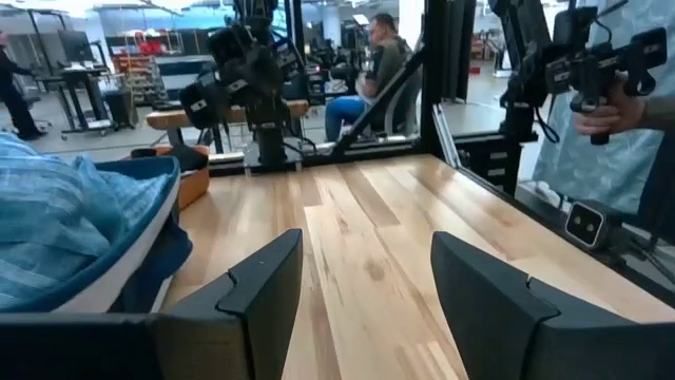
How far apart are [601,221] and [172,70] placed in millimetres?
2202

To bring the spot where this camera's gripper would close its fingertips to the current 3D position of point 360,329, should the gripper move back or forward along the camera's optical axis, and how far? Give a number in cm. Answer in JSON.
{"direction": "forward", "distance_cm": 20.7}

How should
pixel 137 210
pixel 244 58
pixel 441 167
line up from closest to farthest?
pixel 137 210 < pixel 244 58 < pixel 441 167

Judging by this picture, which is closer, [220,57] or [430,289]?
[430,289]

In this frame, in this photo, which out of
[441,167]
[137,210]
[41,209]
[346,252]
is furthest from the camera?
[441,167]

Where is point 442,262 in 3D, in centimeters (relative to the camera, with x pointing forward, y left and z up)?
(9.8, -2.9, -2.0)

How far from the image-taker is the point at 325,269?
406 millimetres

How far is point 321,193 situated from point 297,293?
52.8 centimetres

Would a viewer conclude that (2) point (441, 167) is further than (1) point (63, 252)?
Yes

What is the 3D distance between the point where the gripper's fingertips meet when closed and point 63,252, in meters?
0.229

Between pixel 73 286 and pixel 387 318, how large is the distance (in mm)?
249

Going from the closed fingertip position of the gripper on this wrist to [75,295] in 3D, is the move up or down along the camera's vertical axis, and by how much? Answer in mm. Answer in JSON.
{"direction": "down", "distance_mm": 37}

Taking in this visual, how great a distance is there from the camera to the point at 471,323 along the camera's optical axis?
8.1 cm

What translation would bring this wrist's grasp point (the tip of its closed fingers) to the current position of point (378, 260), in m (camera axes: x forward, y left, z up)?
(0.308, -0.036, -0.062)

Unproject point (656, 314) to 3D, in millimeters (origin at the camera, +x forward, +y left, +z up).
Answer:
(314, -294, -111)

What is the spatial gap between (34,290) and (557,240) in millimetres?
525

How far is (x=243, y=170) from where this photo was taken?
752mm

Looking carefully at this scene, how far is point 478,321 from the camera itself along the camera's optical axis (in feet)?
0.257

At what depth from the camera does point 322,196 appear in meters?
0.606

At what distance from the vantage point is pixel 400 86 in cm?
74.7

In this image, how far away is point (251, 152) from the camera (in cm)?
78.4

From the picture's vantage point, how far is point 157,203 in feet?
0.977

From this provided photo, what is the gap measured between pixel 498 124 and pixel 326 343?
868 mm

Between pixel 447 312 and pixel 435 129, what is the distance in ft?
2.472

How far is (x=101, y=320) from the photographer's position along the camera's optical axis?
0.034 metres

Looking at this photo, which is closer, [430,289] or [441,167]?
[430,289]

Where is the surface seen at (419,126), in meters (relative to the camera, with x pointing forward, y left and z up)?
(0.814, -0.189, 0.162)
